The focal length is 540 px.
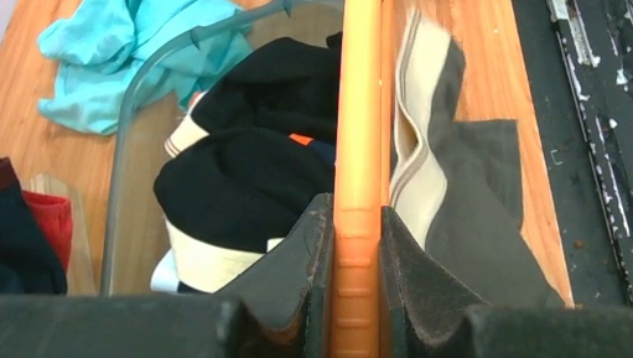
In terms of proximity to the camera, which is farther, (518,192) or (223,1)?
(223,1)

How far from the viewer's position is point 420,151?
9.22 inches

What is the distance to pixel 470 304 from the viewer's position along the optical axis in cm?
8.1

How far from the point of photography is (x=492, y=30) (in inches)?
19.27

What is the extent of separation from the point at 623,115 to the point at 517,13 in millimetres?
149

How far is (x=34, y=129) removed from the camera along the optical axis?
689 mm

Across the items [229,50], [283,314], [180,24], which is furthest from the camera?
[180,24]

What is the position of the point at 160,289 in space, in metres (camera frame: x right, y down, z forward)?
(-0.117, 0.083, 0.420)

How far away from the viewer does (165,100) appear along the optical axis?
0.56m

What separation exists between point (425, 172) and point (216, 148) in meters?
0.20

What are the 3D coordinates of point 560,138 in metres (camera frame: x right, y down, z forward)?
(0.204, -0.034, 0.430)

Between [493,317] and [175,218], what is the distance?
1.226 feet

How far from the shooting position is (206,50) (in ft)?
1.78

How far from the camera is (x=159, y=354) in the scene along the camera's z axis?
0.03m

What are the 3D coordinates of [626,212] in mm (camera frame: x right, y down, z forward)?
(231, 25, 382)

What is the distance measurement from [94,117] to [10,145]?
0.16m

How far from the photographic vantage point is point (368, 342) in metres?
0.11

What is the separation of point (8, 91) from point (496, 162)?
25.65 inches

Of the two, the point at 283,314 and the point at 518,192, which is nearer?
the point at 283,314

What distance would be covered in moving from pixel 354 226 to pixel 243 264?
0.921 feet

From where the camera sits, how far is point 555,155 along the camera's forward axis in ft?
1.40

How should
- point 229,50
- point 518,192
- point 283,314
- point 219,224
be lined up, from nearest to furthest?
point 283,314 → point 219,224 → point 518,192 → point 229,50
